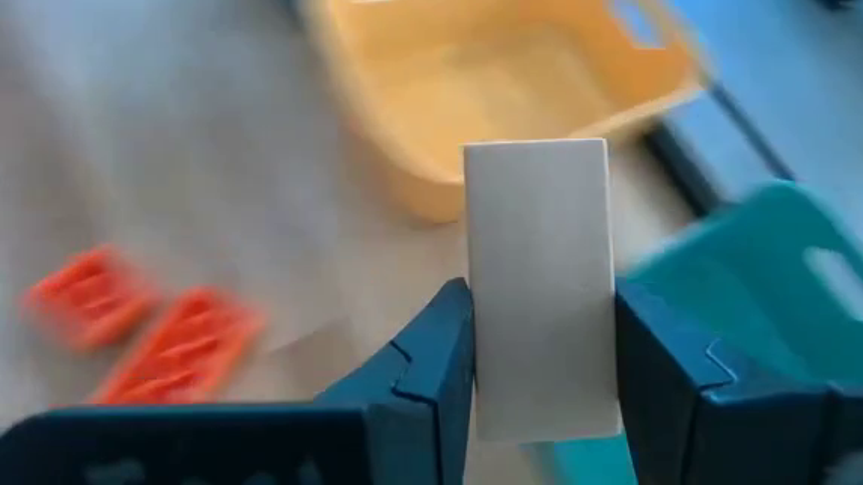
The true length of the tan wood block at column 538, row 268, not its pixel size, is 2.3 in.
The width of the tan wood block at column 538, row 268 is 1.1 in.
